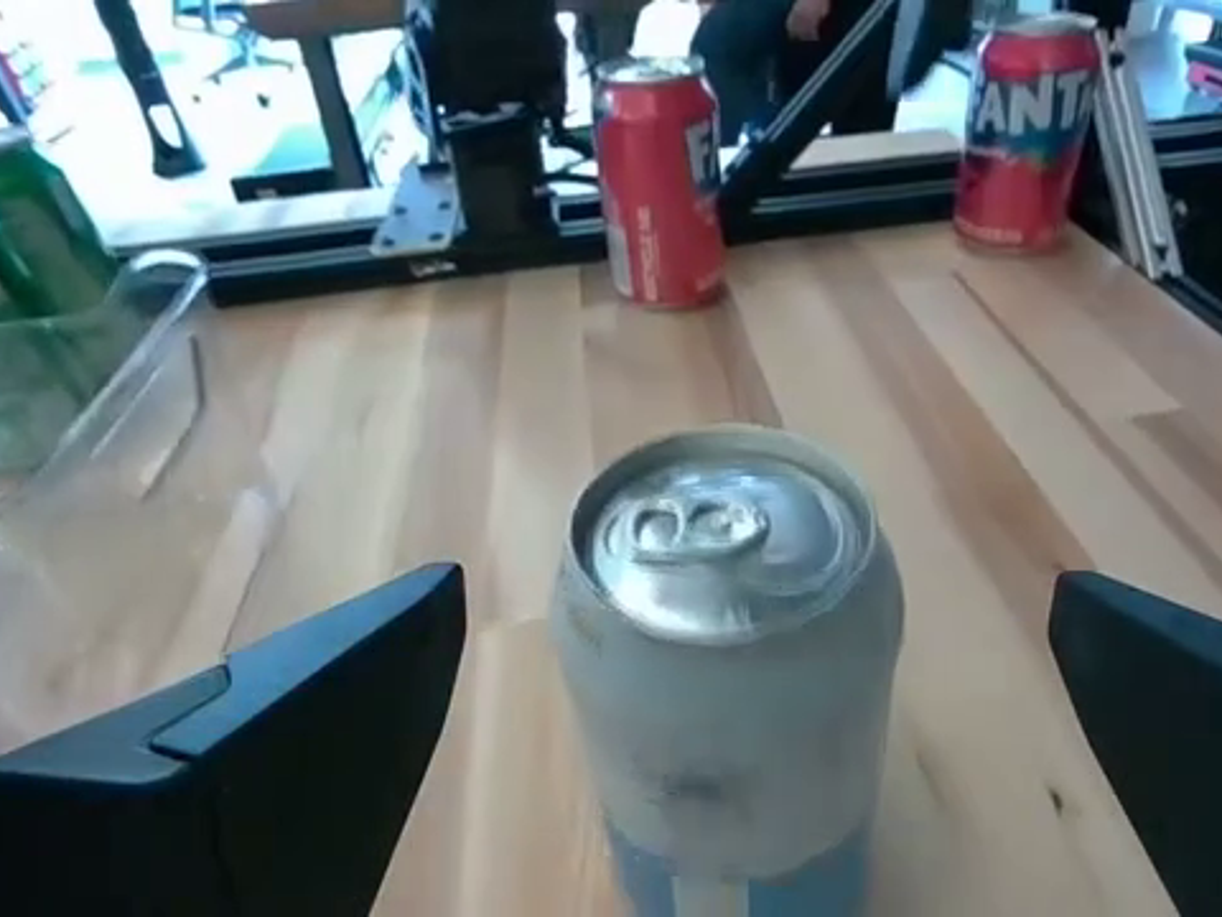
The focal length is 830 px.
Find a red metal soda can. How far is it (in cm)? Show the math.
Position in the image: (655, 100)
Opposite edges: (652, 60), (666, 307)
Span in the image = √((666 - 652)² + (307 - 60)²) = 247 px
True span ≈ 12.3 cm
Depth = focal length × true span / span in the image = 830 × 12.3 / 247 = 41.3 cm
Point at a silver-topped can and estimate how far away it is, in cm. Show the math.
Position in the image: (726, 597)
Opposite edges: (563, 671), (892, 671)
Span in the image = 892 - 563 = 329 px
True span ≈ 5.6 cm
Depth = focal length × true span / span in the image = 830 × 5.6 / 329 = 14.1 cm
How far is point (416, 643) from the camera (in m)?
0.09
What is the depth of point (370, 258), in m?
0.50
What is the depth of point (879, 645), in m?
0.14
